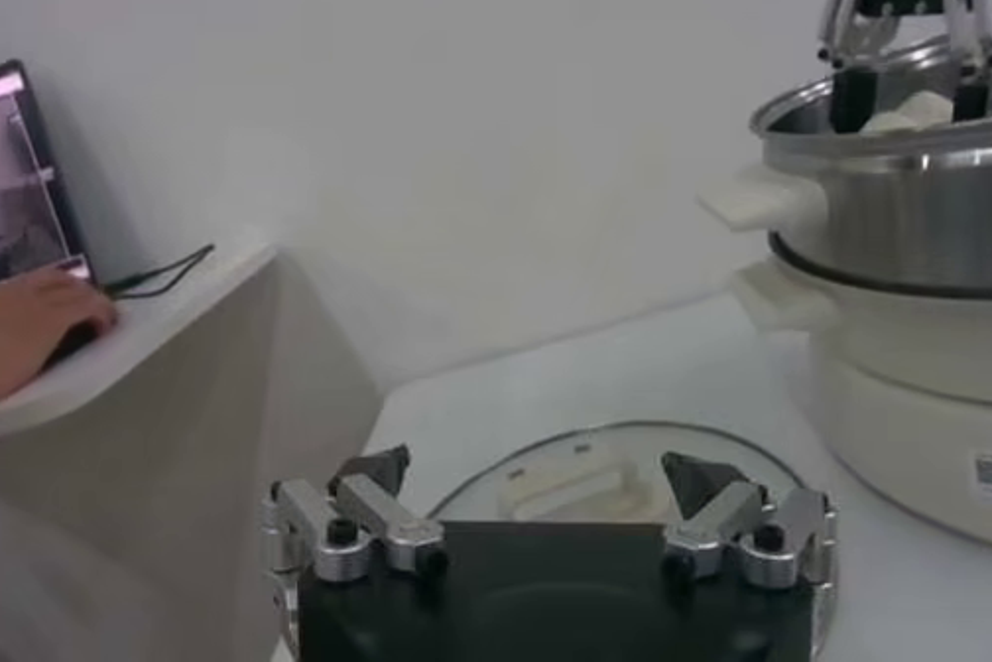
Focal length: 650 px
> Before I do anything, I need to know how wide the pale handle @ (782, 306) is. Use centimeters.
~3.4cm.
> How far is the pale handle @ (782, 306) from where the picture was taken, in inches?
~14.0in.
